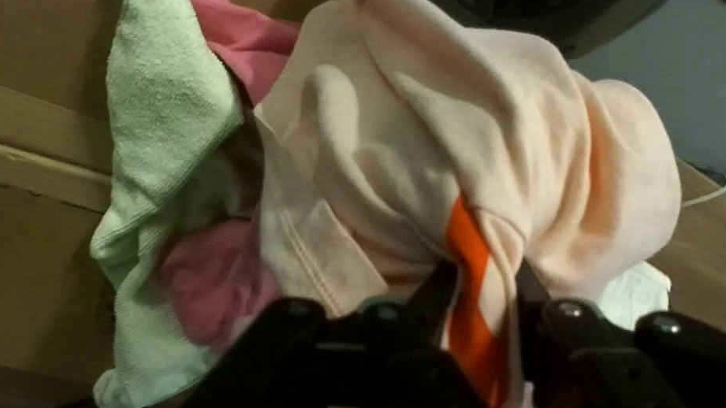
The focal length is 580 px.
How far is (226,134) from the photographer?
363 mm

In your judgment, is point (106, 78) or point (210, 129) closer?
point (210, 129)

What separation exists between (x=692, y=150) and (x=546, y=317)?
994 millimetres

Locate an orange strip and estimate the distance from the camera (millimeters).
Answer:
(467, 239), 145 millimeters

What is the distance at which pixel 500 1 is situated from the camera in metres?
0.870

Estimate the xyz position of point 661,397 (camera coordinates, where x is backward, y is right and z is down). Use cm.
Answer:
(-9.0, 4.7, 3.1)

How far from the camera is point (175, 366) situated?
44.8cm

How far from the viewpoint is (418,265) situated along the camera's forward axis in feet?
0.547

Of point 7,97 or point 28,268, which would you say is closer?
point 7,97

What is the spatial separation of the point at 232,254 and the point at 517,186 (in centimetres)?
28.8

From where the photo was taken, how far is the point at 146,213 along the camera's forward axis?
1.289ft

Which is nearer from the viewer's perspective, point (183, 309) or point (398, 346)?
point (398, 346)

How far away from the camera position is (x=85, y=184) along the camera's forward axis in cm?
42.3

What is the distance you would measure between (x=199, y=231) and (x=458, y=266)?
0.302 metres

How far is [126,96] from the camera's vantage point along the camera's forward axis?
36.0 cm

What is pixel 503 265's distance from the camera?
14.7 centimetres

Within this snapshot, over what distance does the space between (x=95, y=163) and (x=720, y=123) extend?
962 mm

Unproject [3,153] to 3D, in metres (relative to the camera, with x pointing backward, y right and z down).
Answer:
(-0.409, -0.251, -0.036)
